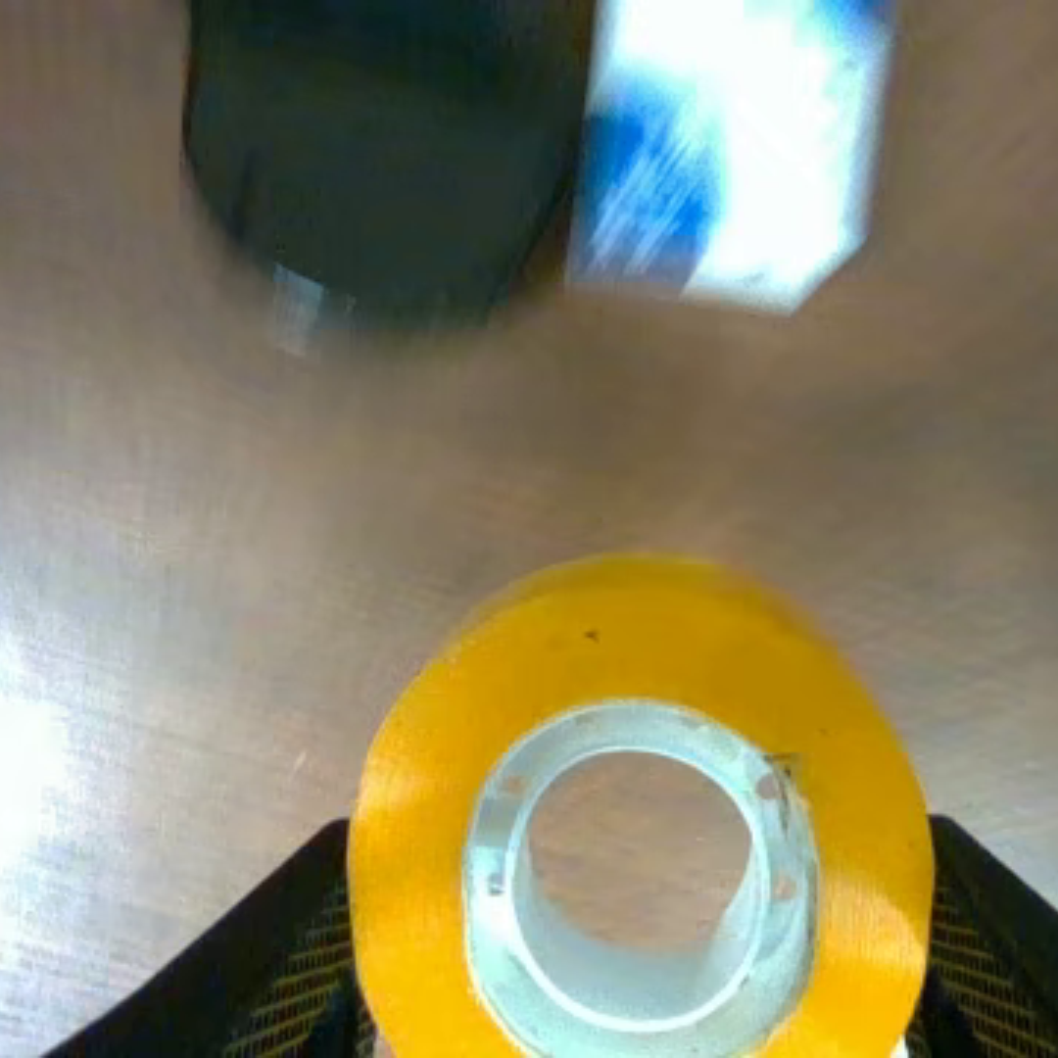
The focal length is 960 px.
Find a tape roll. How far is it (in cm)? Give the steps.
Pixel: (633, 656)
Endpoints: (359, 807), (920, 804)
Apparent size = √((920 − 359)² + (807 − 804)²) = 561 px
Real size ≈ 4.8 cm
Distance = focal length × real size ÷ apparent size = 960 × 4.8 ÷ 561 = 8.2 cm
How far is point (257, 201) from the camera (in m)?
0.116
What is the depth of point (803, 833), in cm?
8.2
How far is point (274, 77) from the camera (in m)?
0.114
